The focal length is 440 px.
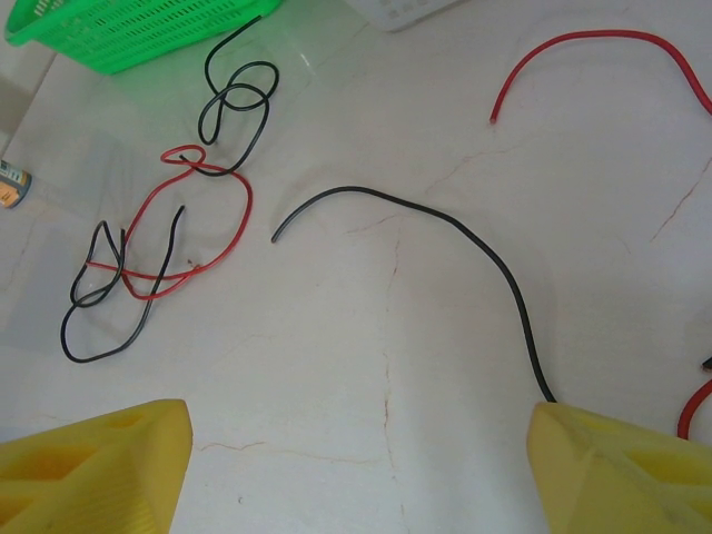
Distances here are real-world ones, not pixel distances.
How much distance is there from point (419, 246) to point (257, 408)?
0.133 metres

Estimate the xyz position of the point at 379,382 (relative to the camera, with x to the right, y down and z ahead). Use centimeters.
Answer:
(1.3, 5.9, 22.6)

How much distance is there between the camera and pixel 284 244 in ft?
0.965

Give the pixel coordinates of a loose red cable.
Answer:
(590, 35)

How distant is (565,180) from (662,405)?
0.110 meters

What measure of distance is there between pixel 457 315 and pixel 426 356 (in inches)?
1.02

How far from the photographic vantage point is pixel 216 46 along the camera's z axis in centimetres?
42.3

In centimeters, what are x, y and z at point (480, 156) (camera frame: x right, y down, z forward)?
(7.1, -6.3, 24.7)

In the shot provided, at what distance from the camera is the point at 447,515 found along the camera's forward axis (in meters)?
0.189

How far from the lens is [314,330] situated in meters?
0.257

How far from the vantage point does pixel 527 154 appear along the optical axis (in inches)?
9.16

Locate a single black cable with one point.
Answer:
(454,221)

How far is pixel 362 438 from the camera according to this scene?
219mm

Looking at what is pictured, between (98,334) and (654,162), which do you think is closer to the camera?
(654,162)

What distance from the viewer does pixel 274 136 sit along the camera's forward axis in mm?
342

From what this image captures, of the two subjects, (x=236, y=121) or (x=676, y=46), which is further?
(x=236, y=121)

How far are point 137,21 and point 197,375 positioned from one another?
354 mm

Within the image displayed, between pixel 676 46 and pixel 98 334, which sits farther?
pixel 98 334

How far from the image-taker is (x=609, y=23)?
238 mm
